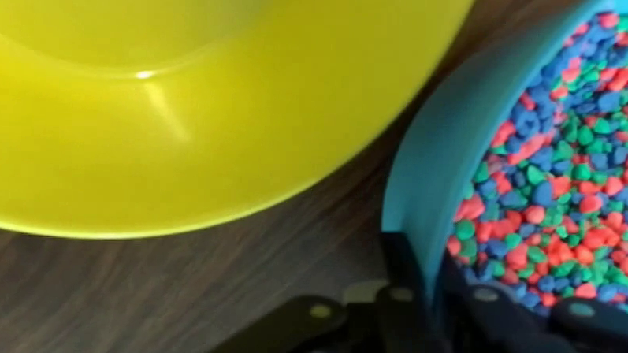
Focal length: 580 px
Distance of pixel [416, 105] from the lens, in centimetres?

I'd say 23 centimetres.

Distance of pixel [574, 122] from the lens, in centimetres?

I'd say 24 centimetres.

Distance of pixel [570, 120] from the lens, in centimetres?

I'd say 24 centimetres.

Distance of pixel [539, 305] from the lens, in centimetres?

I'd say 24 centimetres.

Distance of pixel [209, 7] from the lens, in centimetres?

I'd say 18 centimetres.

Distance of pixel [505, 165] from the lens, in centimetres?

I'd say 23 centimetres.

